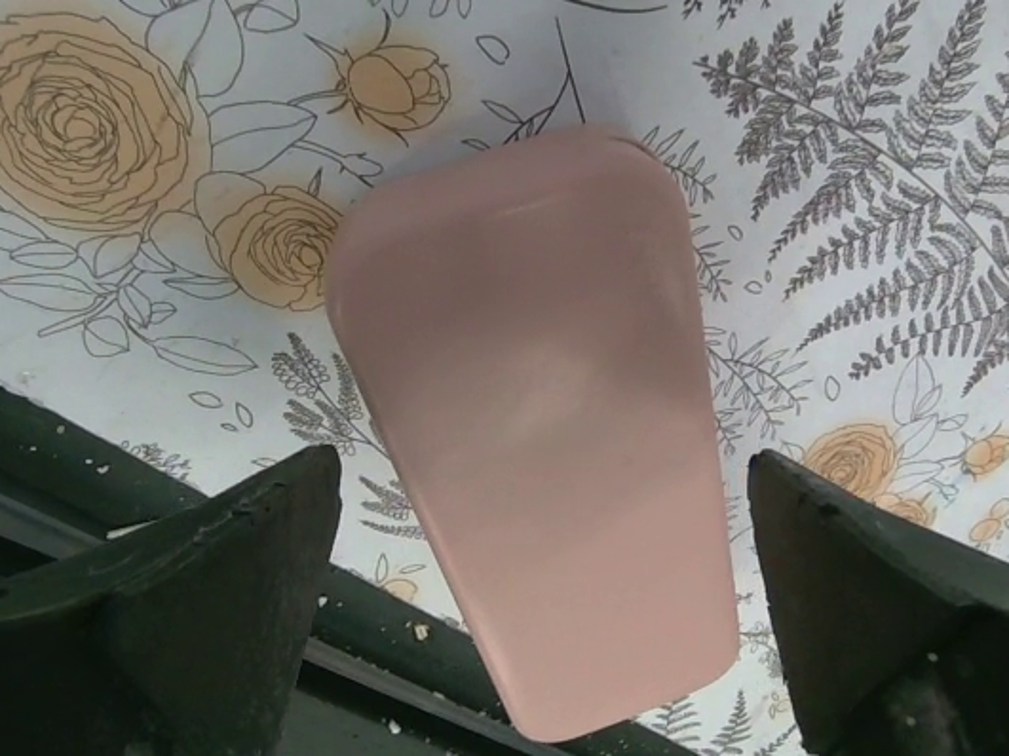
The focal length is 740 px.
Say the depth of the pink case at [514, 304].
5.3 in

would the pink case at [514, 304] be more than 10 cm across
Nope

